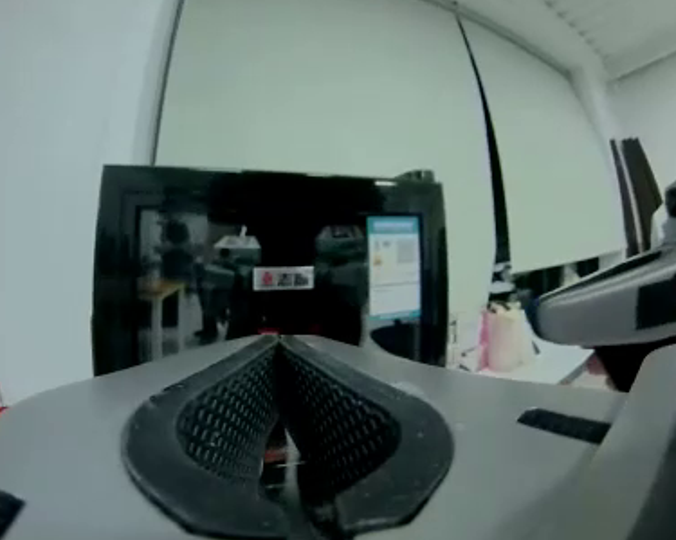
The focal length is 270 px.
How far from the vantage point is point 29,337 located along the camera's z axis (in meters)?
0.519

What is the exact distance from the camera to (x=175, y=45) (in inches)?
29.03

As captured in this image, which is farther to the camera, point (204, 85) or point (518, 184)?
point (518, 184)

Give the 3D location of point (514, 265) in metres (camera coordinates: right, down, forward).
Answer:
(1.048, 0.013, 1.571)

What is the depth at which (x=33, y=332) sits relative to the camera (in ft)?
1.721

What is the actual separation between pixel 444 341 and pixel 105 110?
1.040m

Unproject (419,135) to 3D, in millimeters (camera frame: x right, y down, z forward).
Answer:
(432, -646, 1262)

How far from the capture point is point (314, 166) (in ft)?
3.403

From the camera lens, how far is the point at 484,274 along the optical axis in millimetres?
1469

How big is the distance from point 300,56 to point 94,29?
0.886 m

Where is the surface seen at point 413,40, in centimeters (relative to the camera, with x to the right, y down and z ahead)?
(52.8, -129.7, 125.8)

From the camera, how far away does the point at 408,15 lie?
1247 mm

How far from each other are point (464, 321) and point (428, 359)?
1.003 m

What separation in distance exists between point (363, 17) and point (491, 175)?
1.160 metres

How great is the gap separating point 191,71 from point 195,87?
0.085 metres

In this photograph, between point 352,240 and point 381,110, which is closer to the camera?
point 352,240

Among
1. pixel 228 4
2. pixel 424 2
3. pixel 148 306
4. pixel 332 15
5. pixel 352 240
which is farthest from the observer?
pixel 424 2

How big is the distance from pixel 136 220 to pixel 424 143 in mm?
1375

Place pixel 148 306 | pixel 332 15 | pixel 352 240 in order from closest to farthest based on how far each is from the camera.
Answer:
1. pixel 148 306
2. pixel 352 240
3. pixel 332 15

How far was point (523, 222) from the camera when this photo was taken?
1615mm

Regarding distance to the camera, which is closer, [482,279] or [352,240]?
[352,240]

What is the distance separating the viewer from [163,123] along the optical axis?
0.764m

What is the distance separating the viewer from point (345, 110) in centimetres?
108.4
